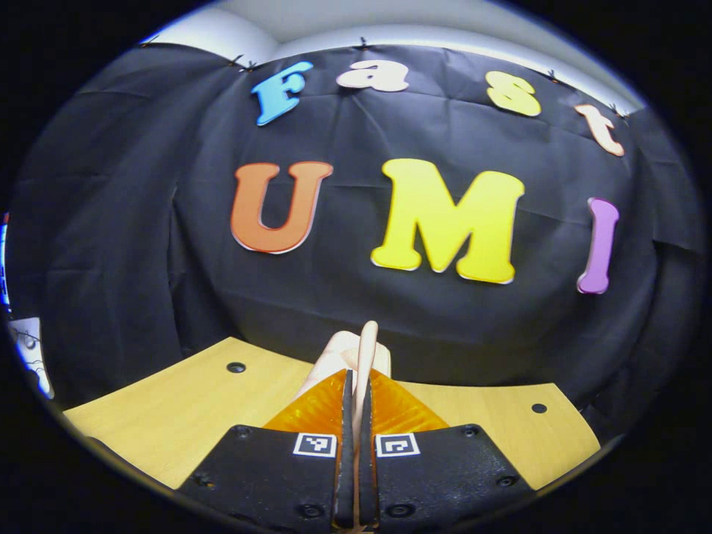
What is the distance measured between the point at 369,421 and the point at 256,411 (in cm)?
41.4

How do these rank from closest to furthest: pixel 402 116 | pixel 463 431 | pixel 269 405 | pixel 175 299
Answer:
pixel 463 431
pixel 269 405
pixel 402 116
pixel 175 299

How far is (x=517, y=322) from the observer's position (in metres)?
0.461

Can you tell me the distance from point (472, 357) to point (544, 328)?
0.216 metres

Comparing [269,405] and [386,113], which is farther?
[386,113]

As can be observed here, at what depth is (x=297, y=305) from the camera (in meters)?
0.583

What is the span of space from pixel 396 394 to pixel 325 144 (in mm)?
617

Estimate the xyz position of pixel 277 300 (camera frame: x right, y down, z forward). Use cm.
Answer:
(-20.8, 9.9, 59.5)

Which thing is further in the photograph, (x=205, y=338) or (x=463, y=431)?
(x=205, y=338)

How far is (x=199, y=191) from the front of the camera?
565mm

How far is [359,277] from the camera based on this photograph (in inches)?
21.31

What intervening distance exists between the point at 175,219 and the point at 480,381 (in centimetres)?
104.9

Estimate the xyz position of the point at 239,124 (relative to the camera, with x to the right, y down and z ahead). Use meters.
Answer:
(-0.393, -0.536, 0.575)

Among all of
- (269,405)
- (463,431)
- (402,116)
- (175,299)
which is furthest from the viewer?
(175,299)

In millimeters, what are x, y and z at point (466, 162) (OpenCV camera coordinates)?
(257, -282, 459)

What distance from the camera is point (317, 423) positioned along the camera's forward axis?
0.251ft

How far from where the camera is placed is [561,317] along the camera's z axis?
0.425 m

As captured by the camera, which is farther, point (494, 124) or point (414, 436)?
point (494, 124)

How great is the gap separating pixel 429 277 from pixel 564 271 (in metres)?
0.367

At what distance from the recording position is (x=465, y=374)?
0.502m

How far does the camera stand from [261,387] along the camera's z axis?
0.432 meters

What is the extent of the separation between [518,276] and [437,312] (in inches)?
8.60

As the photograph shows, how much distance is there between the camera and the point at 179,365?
0.398 metres
